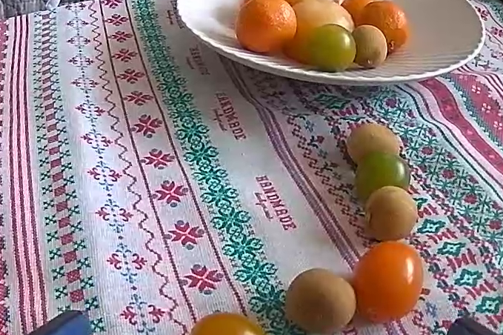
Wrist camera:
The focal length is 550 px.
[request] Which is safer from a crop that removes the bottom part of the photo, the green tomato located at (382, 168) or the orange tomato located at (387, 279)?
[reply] The green tomato
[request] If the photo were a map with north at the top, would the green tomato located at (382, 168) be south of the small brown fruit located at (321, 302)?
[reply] No
